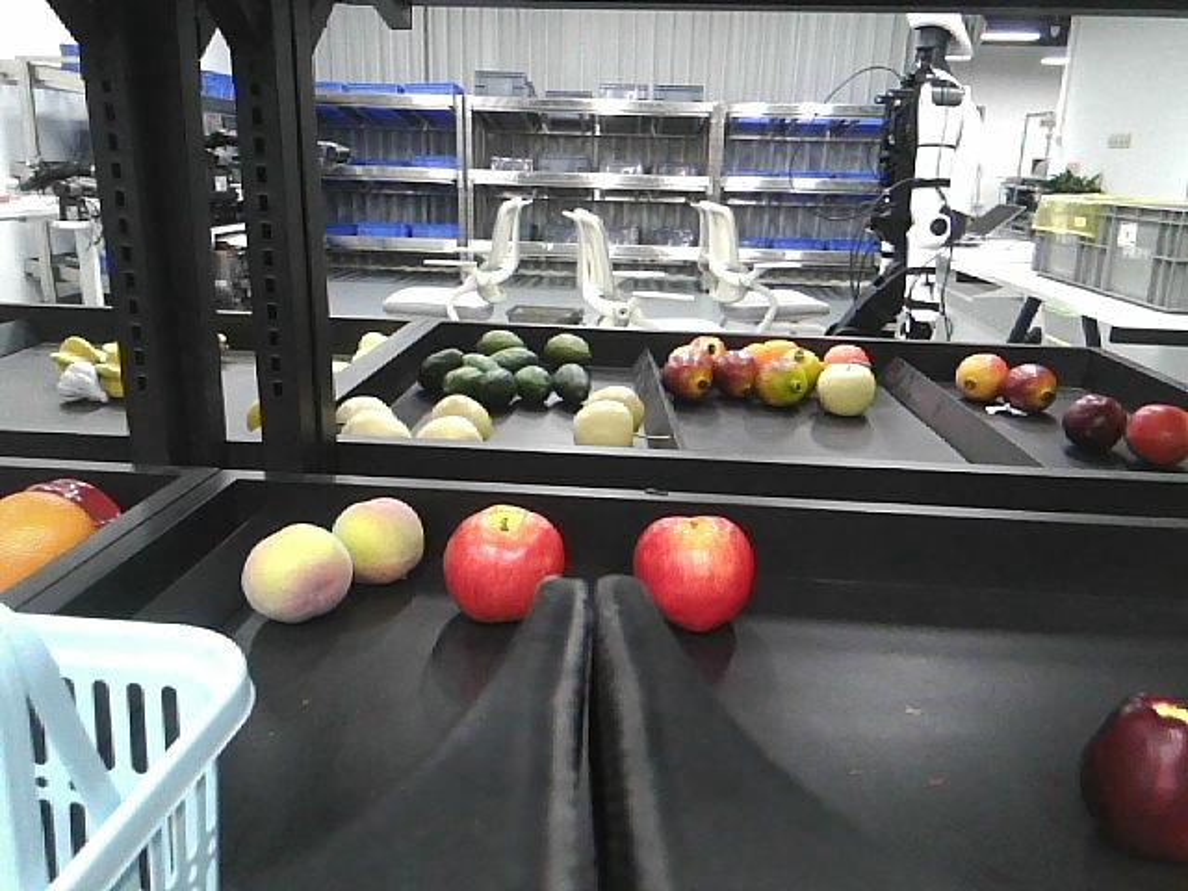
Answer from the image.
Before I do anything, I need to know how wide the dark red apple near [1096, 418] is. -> 74 mm.
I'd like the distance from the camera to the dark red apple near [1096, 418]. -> 1185 mm.
